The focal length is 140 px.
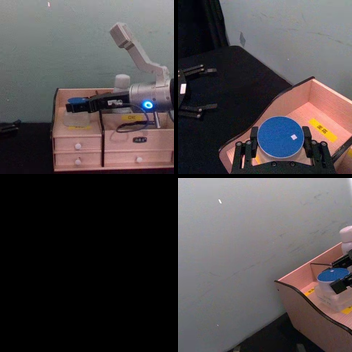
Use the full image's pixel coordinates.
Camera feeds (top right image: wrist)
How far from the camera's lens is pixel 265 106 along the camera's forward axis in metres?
0.397

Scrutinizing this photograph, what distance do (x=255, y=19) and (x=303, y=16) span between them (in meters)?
0.238

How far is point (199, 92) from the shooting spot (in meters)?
0.463

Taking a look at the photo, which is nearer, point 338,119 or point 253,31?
point 338,119

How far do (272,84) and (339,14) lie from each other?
27.7 centimetres

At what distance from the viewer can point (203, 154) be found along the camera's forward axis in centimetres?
29.9

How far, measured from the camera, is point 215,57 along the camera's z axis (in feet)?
2.168

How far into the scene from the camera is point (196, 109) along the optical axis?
9.41 inches

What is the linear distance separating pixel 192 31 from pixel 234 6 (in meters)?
0.281

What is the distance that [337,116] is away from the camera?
226 millimetres

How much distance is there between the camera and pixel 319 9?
27.5cm

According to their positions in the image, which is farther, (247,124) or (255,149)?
(247,124)

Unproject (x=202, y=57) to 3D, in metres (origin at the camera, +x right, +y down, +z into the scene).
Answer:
(-0.285, -0.134, 0.668)

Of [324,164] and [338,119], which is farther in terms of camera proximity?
[338,119]

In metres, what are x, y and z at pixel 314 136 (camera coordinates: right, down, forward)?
(0.078, 0.077, 0.217)

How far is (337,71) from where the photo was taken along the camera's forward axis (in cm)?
29.5

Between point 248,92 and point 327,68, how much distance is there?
240 mm
